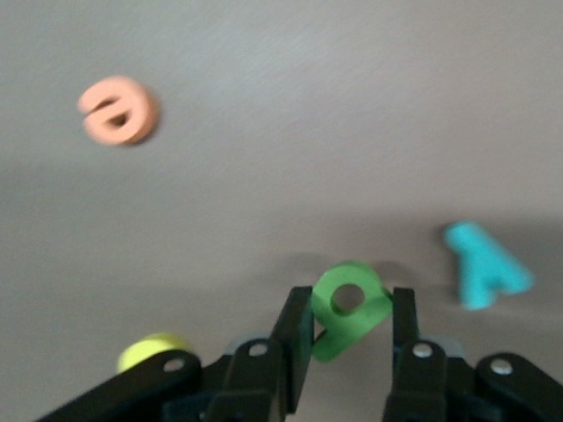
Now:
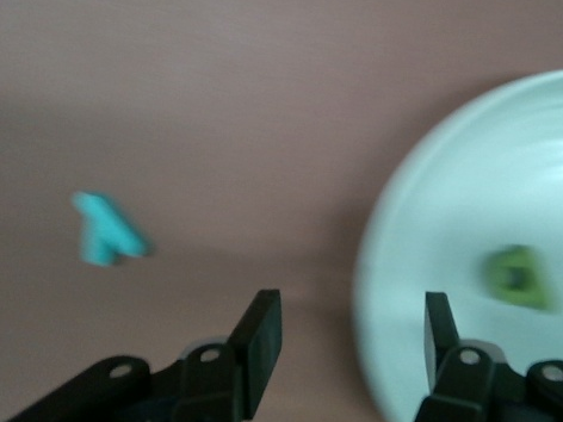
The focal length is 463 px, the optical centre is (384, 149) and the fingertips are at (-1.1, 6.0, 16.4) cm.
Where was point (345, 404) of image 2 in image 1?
out of view
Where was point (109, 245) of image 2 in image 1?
[490, 282]
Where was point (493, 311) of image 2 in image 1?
out of view
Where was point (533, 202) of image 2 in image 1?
out of view
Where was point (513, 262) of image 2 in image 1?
out of view
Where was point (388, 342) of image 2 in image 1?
out of view
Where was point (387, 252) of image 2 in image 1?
out of view
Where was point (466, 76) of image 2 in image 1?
out of view
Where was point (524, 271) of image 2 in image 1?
out of view
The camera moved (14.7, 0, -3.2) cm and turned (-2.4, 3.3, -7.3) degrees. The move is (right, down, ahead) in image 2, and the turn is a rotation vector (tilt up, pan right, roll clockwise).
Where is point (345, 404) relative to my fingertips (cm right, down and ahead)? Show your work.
Same point in image 1: out of view, so can't triangulate
Depth ≈ 22.1 cm
Right of the camera = (x - centre x) * depth / focal length = (345 - 384) * 22.1 / 463 = -1.9 cm
Down from the camera = (y - centre y) * depth / focal length = (404 - 149) * 22.1 / 463 = 12.2 cm
Offset = (right, down, depth) - fingertips = (-1.9, 12.2, 22.1) - (-1.1, 6.0, 16.4) = (-0.8, 6.2, 5.7) cm
Between the fingers? no
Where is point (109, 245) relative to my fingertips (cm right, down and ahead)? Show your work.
Same point in image 1: (490, 282)
Lens distortion: small
With the camera's turn undone = (490, 282) rotated by (2.4, -3.3, 7.3) degrees = (445, 270)
Parallax in x = 445 - 109 = 336 px
Pixels from centre = 445 - 384 = 61 px
Depth = (focal length * move right - pixels from centre * move ahead) / parallax = (463 * 14.7 - 61 * (-3.2)) / 336 = (6806.1 - (-195.2)) / 336 = 7001.3 / 336 = 20.8 cm
Right of the camera ≈ -12.5 cm
Down from the camera ≈ 4.4 cm
Offset = (right, down, depth) - fingertips = (-12.5, 4.4, 20.8) - (-1.1, 6.0, 16.4) = (-11.4, -1.6, 4.4) cm
Between the fingers? no
